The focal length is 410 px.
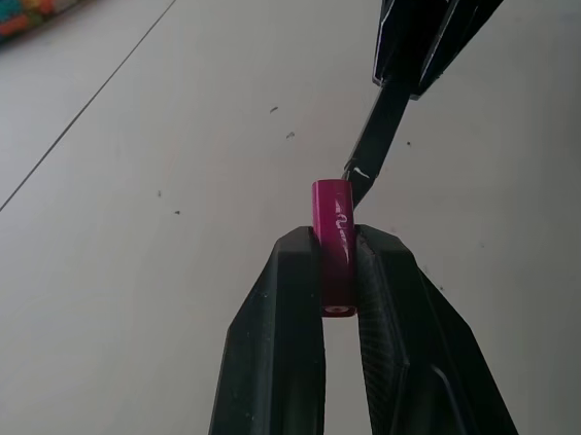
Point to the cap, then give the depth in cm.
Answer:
(332, 242), 9.4 cm

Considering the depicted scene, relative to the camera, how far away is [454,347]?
0.206ft

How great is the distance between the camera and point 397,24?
115 mm

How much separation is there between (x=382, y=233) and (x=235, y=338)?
4.0cm

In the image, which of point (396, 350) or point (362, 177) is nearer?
point (396, 350)

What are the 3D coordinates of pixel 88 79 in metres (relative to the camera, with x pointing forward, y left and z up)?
(0.297, 0.150, 0.102)

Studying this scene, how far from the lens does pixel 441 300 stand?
7.0 centimetres

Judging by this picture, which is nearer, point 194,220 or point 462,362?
point 462,362

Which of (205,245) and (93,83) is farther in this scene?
(93,83)

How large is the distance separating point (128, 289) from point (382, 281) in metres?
0.133

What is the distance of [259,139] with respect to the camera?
0.218 m

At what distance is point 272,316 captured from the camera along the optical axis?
0.067 metres

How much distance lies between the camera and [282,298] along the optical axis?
70mm

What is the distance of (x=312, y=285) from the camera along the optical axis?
73 millimetres

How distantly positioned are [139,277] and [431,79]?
13.8 centimetres

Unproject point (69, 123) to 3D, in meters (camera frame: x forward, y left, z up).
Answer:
(0.266, 0.146, 0.062)

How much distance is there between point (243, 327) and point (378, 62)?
8.9 centimetres

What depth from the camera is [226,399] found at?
0.058m
